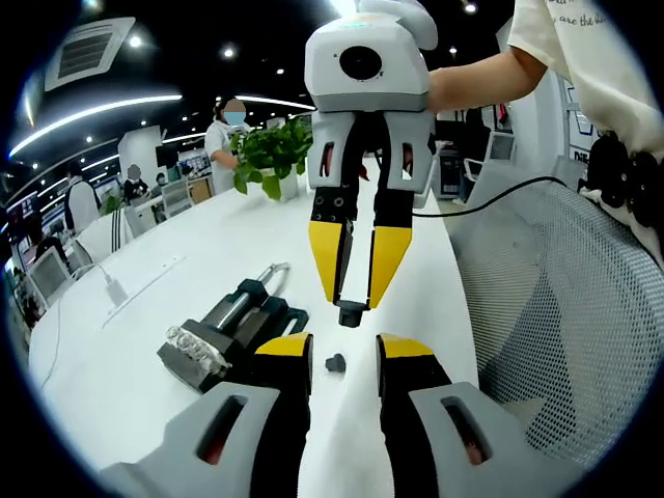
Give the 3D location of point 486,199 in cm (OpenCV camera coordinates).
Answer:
(23.4, -6.8, 29.1)

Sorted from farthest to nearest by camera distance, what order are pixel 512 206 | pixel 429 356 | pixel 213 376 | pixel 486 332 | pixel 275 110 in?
pixel 275 110 → pixel 512 206 → pixel 486 332 → pixel 213 376 → pixel 429 356

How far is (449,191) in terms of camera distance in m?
2.761

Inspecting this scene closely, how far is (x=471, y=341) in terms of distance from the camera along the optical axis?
0.582 ft

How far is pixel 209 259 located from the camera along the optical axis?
413mm

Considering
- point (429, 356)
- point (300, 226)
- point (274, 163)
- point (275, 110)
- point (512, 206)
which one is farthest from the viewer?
point (275, 110)

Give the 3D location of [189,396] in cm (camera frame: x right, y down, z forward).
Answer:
(-15.1, 15.5, 13.9)

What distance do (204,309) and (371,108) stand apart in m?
0.321

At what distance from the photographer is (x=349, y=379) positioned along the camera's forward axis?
167mm

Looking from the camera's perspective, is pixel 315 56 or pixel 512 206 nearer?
pixel 315 56

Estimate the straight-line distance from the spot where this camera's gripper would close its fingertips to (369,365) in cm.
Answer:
8.7

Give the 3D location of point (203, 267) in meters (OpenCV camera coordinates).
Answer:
(-0.275, 0.051, 0.384)

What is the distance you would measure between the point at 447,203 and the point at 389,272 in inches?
116.56

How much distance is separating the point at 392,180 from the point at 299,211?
0.532 metres

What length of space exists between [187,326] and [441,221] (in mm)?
492

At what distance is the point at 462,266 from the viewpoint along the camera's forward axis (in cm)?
31.3

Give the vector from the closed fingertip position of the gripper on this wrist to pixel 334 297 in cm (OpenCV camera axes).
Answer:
(-0.6, -2.7, 0.8)

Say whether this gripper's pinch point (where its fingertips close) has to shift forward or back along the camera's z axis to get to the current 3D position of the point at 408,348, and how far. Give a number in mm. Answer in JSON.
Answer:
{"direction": "back", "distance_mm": 29}

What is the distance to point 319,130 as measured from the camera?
0.136 meters

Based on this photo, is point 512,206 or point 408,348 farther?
point 512,206

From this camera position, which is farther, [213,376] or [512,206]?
[512,206]

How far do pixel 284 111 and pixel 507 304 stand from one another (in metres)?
6.457

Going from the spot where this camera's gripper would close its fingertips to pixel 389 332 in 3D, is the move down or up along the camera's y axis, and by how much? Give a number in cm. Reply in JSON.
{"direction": "down", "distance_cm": 3.6}

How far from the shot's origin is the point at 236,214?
0.711 m

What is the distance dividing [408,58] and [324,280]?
0.136m

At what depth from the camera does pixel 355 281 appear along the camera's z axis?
30.0cm

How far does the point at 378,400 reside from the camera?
144 millimetres
